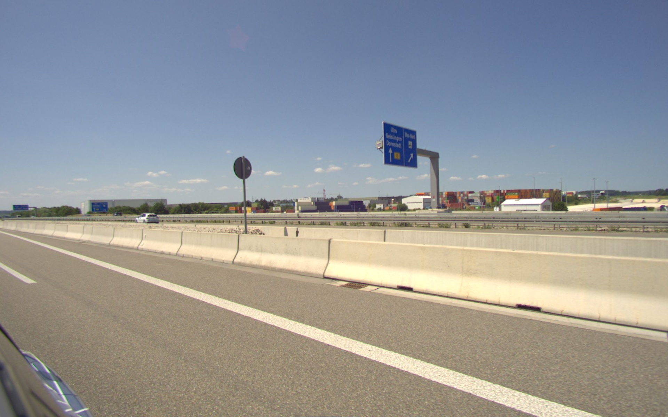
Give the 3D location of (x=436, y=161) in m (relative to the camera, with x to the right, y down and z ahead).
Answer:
(12.46, -5.22, 40.25)

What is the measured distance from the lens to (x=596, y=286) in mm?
4613

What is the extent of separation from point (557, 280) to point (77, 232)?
24.5 meters

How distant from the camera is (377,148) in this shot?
3274cm

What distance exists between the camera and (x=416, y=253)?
248 inches

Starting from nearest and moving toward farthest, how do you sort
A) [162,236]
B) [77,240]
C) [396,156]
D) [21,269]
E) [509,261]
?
1. [509,261]
2. [21,269]
3. [162,236]
4. [77,240]
5. [396,156]

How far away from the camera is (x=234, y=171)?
38.0 ft

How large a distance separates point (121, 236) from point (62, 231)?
10895 mm

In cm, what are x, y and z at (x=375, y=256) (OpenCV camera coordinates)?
(94, 95, 688)

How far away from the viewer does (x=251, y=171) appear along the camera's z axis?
40.1ft

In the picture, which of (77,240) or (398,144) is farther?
(398,144)

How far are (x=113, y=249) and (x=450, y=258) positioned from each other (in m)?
14.7

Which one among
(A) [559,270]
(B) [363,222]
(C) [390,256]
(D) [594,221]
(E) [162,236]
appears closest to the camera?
(A) [559,270]

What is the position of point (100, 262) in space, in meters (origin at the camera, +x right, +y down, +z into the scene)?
(-7.16, 1.67, 10.87)

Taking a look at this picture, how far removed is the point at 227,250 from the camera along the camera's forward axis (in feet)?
34.0

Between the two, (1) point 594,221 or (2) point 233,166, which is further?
(1) point 594,221

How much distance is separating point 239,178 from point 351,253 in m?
5.94

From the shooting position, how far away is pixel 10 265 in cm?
1072

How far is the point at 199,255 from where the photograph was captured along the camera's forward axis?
11153 mm

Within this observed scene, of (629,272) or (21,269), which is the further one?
(21,269)

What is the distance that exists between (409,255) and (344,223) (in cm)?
2577

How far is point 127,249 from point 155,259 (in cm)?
461

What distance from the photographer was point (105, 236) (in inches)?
695
